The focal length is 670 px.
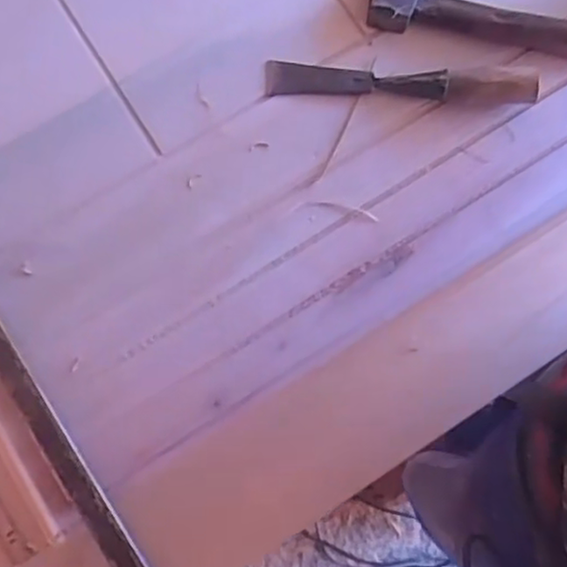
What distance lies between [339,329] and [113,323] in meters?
0.228

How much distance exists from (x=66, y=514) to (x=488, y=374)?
1.406 ft

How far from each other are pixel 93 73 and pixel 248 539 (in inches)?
20.36

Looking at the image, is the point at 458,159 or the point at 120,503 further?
the point at 458,159

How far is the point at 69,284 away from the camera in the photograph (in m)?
0.676

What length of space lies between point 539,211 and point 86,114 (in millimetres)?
491

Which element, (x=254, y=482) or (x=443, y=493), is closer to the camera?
(x=254, y=482)

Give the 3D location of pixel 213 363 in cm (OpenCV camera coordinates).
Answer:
(-6.9, 7.9, 67.2)

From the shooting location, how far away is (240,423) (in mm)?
662

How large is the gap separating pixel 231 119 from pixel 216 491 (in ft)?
1.237

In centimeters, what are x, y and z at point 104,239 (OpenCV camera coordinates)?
(-18.2, -4.5, 68.4)

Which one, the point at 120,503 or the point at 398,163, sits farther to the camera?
the point at 398,163

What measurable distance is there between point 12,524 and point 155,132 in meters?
0.408

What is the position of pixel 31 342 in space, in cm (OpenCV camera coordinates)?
(-24.7, 5.8, 65.8)

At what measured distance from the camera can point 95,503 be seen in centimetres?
63.0

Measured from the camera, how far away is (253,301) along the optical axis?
685mm

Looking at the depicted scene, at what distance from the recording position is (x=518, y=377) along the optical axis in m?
0.663

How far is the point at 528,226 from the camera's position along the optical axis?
0.706m

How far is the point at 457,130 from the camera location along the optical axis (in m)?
0.711

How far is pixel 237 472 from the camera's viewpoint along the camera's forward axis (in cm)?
65.2

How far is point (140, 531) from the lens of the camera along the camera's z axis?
2.063 ft
